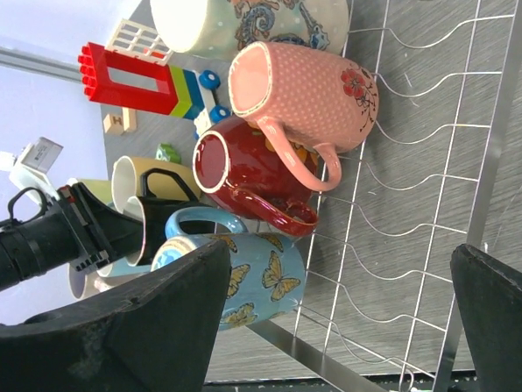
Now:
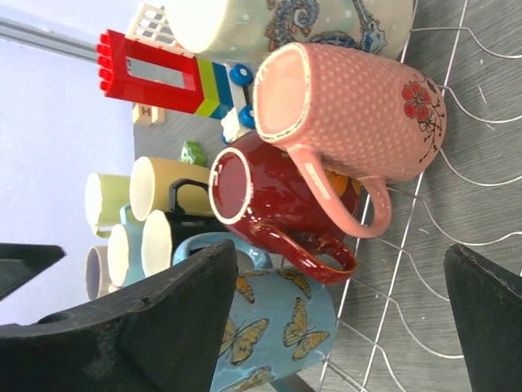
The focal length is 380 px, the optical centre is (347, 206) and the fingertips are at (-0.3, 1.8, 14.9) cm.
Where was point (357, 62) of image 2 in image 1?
[306, 55]
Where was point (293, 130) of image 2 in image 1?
[261, 105]
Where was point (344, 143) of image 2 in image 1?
[300, 114]
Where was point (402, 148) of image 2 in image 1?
[345, 119]
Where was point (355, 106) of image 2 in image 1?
[305, 86]
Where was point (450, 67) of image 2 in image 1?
[379, 58]
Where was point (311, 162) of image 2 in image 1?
[276, 130]
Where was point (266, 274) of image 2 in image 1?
[245, 234]
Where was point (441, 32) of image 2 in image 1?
[372, 33]
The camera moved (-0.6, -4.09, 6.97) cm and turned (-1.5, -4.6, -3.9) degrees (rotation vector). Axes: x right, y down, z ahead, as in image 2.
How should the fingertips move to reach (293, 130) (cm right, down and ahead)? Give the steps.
Match in image 1: (261, 105)
Lens distortion: small
With the camera's turn undone = (261, 105) rotated by (1.5, 4.6, 3.9) degrees = (299, 91)
Disparity in y = 91 - 130 = -39 px
Pixels from centre = 91 - 206 = -115 px
Depth = (focal length * move down - pixels from centre * move ahead) / disparity = (380 * (-4.09) - (-115) * 6.97) / (-39) = (-1554.2 - (-801.55)) / (-39) = -752.65 / (-39) = 19.3 cm
Right of the camera = (x - centre x) * depth / focal length = (293 - 347) * 19.3 / 380 = -2.7 cm
Down from the camera = (y - centre y) * depth / focal length = (130 - 206) * 19.3 / 380 = -3.9 cm
Offset = (right, down, depth) - fingertips = (-2.7, -3.9, 19.3) - (-0.3, 1.8, 14.9) = (-2.4, -5.7, 4.4) cm
Between the fingers? no
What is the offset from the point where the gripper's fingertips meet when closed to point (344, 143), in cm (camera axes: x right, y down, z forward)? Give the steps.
Match in image 1: (300, 114)
Lens distortion: small
With the camera's turn undone = (300, 114) rotated by (1.5, 4.6, 3.9) degrees = (337, 102)
Disparity in y = 102 - 143 = -41 px
Pixels from centre = 102 - 206 = -104 px
Depth = (focal length * move down - pixels from centre * move ahead) / disparity = (380 * (-4.09) - (-104) * 6.97) / (-41) = (-1554.2 - (-724.88)) / (-41) = -829.32 / (-41) = 20.2 cm
Right of the camera = (x - centre x) * depth / focal length = (344 - 347) * 20.2 / 380 = -0.2 cm
Down from the camera = (y - centre y) * depth / focal length = (143 - 206) * 20.2 / 380 = -3.3 cm
Offset = (right, down, depth) - fingertips = (-0.2, -3.3, 20.2) - (-0.3, 1.8, 14.9) = (0.1, -5.1, 5.3) cm
Between the fingers? no
